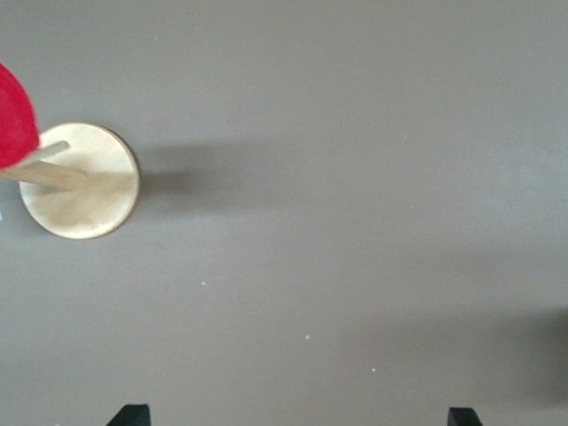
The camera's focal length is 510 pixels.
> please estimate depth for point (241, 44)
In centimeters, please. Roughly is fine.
57 centimeters
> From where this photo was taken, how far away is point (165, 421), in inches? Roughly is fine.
22 inches
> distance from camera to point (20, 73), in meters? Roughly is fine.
0.58 meters
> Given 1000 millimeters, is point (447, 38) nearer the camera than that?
yes
